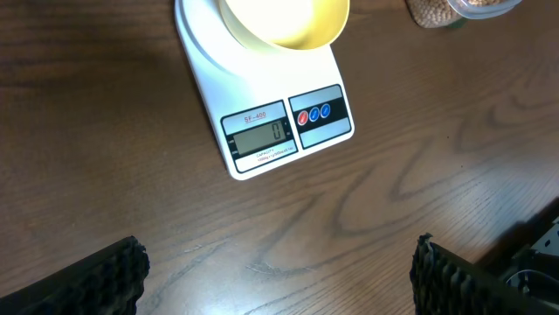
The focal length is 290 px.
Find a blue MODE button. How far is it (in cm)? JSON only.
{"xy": [325, 109], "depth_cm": 30.7}
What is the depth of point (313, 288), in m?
0.301
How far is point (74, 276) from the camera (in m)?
0.066
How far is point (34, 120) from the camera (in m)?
0.224
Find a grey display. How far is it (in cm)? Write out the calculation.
Location: (266, 135)
Opposite edges: (236, 145), (283, 129)
Span in the image = √((283 - 236)² + (145 - 129)²) = 50 px
Actual span ≈ 5.0 cm
Distance = focal length · actual span / span in the image = 290 · 5.0 / 50 = 29.0 cm
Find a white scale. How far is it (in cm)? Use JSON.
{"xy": [274, 97], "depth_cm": 28.2}
